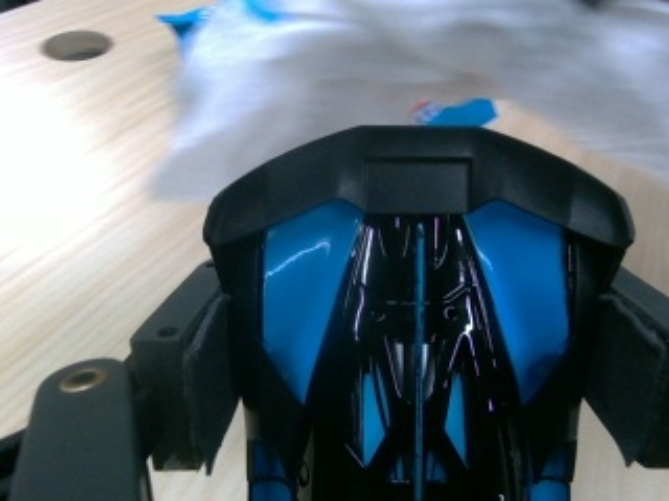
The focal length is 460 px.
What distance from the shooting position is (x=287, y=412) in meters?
0.08

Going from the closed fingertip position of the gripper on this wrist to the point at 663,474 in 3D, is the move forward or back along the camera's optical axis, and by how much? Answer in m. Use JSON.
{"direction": "forward", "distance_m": 0.067}

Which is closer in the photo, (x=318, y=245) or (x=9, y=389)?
(x=318, y=245)

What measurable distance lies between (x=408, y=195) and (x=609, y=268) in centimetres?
3.7

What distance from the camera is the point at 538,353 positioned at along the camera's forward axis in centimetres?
7.3

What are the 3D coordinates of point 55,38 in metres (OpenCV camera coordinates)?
(-0.219, -0.167, 0.366)

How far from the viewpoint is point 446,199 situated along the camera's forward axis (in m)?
0.07

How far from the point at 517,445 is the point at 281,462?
0.04m

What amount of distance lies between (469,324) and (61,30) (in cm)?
43.2

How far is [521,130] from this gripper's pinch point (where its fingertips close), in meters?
0.27

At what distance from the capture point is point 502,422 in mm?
73

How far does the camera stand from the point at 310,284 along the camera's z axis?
0.07m

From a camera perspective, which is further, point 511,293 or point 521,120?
point 521,120

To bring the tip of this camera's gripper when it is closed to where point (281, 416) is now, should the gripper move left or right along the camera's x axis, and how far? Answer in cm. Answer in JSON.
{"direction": "left", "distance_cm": 2.5}

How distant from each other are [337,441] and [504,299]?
0.04 m

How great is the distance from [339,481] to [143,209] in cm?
21.7

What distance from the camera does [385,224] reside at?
73mm

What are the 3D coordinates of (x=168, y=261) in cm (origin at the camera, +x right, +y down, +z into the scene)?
(-8.4, 0.6, 23.5)

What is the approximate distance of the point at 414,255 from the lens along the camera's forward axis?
7.2 centimetres

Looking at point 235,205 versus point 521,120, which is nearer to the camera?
point 235,205

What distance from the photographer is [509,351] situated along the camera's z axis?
0.07 m

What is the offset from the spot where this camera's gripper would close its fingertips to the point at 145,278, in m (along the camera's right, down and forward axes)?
(-0.108, 0.006, 0.115)

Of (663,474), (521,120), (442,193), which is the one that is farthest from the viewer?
(521,120)

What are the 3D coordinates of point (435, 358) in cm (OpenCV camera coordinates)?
(1.7, 1.8, 7.4)

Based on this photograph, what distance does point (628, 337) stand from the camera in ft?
0.22

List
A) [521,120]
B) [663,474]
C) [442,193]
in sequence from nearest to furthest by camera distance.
[442,193]
[663,474]
[521,120]
